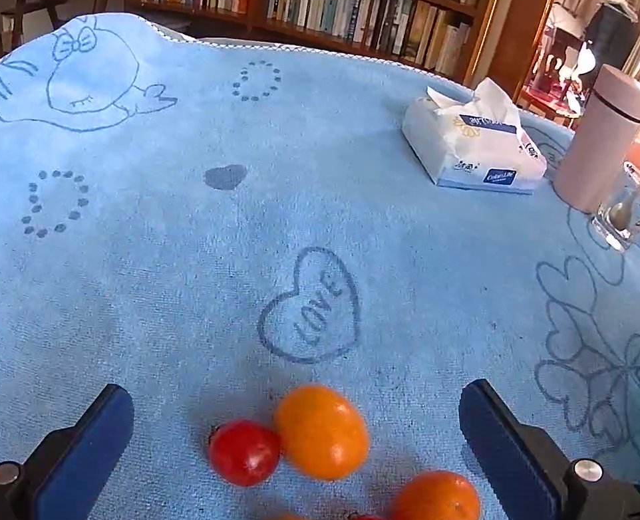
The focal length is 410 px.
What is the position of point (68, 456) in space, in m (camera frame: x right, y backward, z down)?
(-0.051, -0.065, 0.040)

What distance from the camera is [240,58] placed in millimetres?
420

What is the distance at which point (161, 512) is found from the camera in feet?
0.45

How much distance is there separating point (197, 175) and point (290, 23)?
1.36 metres

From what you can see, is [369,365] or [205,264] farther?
[205,264]

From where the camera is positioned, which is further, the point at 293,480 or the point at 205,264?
the point at 205,264

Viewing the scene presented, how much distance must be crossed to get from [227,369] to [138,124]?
246 mm

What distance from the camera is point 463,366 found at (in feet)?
0.74

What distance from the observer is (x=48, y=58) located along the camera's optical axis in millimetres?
258

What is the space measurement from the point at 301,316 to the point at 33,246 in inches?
6.71

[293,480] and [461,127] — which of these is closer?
[293,480]

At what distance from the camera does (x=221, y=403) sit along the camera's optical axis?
18.2 centimetres

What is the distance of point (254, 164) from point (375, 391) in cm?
19.4

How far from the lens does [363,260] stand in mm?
264

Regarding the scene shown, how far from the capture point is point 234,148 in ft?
1.05

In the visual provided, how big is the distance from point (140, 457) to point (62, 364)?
0.06m

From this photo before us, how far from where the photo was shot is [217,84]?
387 millimetres

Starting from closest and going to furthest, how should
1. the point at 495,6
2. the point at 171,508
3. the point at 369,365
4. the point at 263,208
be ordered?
the point at 171,508
the point at 369,365
the point at 263,208
the point at 495,6

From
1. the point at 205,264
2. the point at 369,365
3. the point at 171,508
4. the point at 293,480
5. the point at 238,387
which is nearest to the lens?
the point at 171,508

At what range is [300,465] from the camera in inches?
6.11

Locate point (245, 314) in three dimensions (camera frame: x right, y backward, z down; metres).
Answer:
(-0.040, -0.218, 0.030)

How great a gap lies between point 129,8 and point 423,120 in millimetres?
1951

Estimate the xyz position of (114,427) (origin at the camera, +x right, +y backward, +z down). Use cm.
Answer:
(-5.2, -8.9, 4.3)
